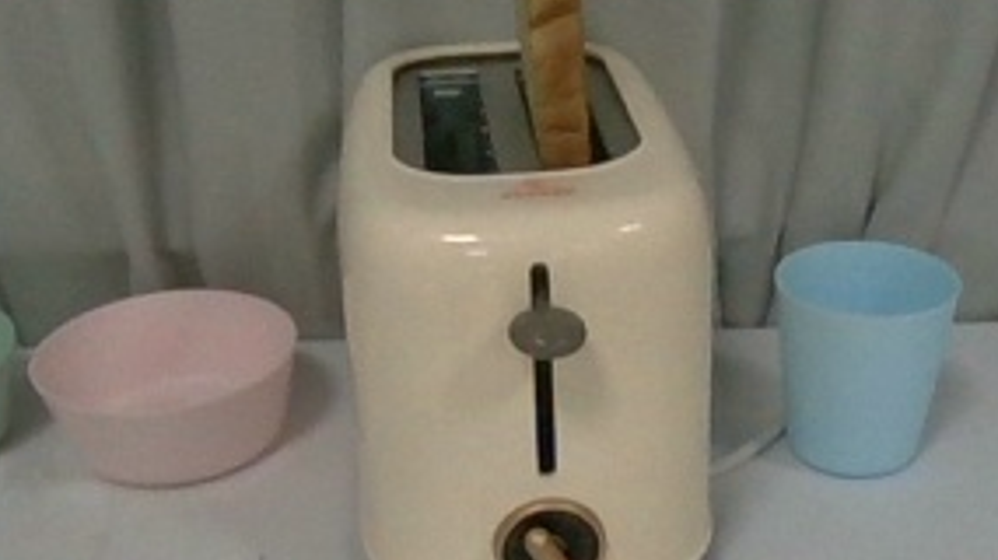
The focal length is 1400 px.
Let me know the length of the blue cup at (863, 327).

104 millimeters

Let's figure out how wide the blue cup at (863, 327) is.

65 millimeters

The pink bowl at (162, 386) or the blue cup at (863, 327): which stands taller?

The blue cup

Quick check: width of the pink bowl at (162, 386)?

111 millimeters

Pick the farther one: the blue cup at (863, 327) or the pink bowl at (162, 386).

The pink bowl

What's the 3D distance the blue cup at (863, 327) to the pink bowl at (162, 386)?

324 millimeters

